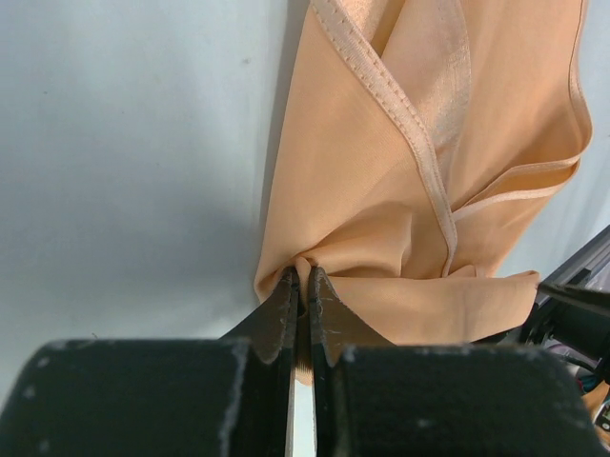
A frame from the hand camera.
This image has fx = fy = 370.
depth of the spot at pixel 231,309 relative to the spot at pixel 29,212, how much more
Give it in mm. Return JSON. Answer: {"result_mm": 54}
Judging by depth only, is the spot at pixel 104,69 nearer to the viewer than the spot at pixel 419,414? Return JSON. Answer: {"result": false}
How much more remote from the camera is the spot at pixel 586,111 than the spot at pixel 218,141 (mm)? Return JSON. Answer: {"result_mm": 145}
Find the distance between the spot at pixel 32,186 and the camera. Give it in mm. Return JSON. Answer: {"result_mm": 88}
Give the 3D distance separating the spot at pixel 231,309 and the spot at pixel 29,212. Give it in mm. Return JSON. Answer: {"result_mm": 75}
